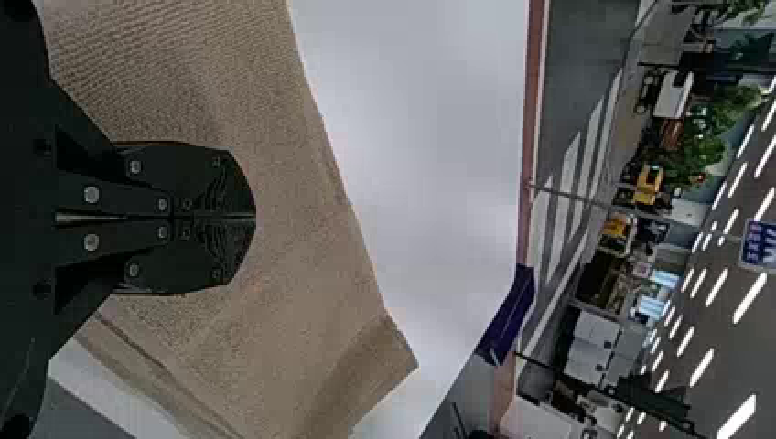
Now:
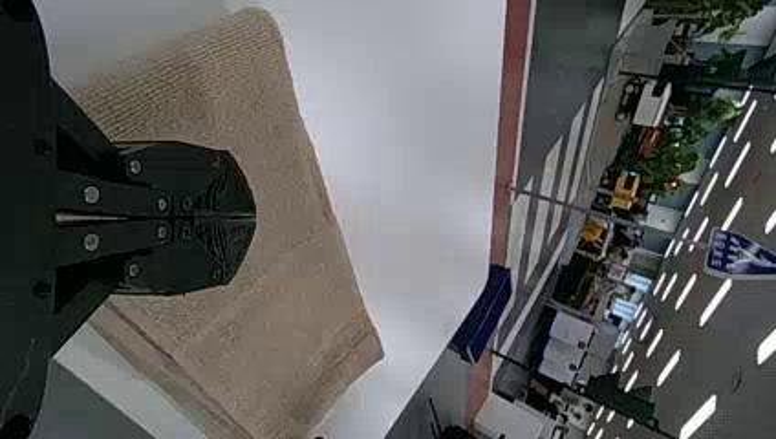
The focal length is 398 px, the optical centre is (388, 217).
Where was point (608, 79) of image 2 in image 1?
[626, 71]
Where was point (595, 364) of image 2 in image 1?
[623, 365]
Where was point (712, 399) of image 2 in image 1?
[752, 399]
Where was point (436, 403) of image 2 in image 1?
[460, 408]
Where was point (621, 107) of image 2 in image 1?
[640, 99]
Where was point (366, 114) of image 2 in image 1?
[385, 103]
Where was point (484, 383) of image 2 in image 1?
[508, 386]
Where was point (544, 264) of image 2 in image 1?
[566, 263]
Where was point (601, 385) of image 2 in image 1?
[630, 385]
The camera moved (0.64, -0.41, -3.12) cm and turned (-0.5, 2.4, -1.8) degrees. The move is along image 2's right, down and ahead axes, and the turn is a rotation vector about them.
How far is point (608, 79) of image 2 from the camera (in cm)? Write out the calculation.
Match in image 1: (626, 71)
Lens distortion: small
Without the rotation = (626, 71) rotated by (0.5, -2.4, 1.8) degrees = (609, 78)
Shift in x = 609 - 608 = 1 px, too small to triangulate
Depth ≈ 563.7 cm
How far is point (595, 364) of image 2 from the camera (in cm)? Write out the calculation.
Match in image 1: (623, 365)
Lens distortion: small
Without the rotation = (623, 365) rotated by (0.5, -2.4, 1.8) degrees = (596, 365)
Shift in x = 596 - 595 = 1 px, too small to triangulate
Depth ≈ 781.9 cm
